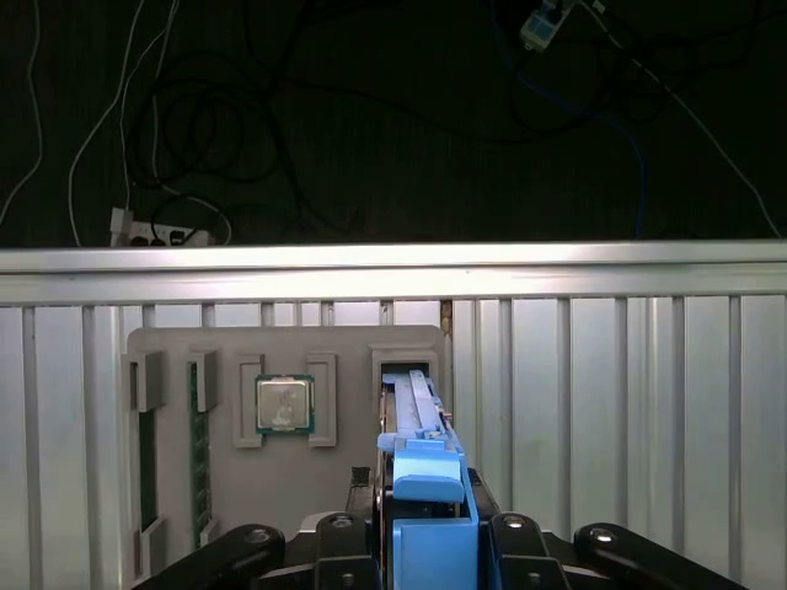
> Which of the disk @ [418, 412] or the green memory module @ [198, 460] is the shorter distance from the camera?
the disk
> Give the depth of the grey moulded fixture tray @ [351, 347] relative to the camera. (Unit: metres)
0.317 metres
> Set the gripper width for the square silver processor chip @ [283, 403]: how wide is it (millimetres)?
36 millimetres
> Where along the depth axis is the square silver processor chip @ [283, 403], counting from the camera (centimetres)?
30.4 centimetres
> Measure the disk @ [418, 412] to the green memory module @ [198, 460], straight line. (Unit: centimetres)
18.2 centimetres
